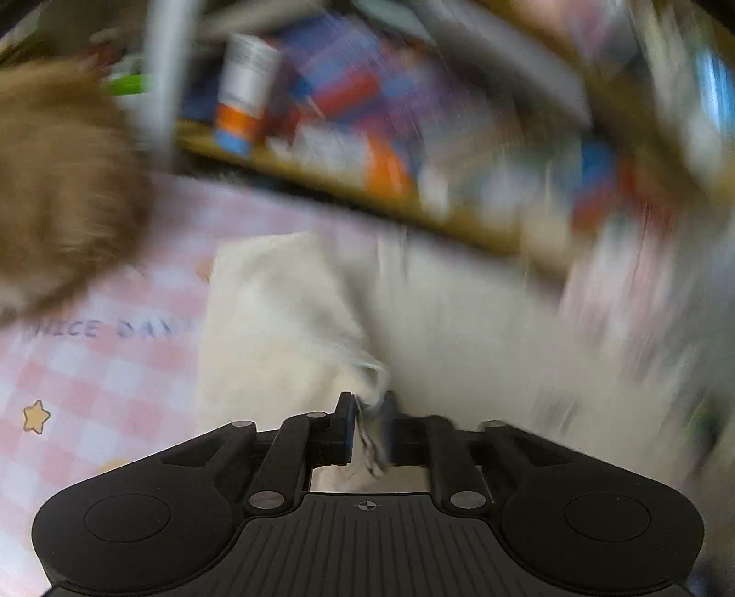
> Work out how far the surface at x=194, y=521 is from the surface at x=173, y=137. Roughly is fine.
43 centimeters.
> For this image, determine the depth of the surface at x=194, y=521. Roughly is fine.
5 centimeters.
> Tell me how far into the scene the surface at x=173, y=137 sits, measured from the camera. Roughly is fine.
33 centimeters.
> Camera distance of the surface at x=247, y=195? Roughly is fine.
38 centimeters.
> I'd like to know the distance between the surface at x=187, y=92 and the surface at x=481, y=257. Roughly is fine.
45 centimeters.
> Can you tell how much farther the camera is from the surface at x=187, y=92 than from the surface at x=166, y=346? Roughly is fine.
9 centimeters.
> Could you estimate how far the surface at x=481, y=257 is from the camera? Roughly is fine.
45 centimeters.
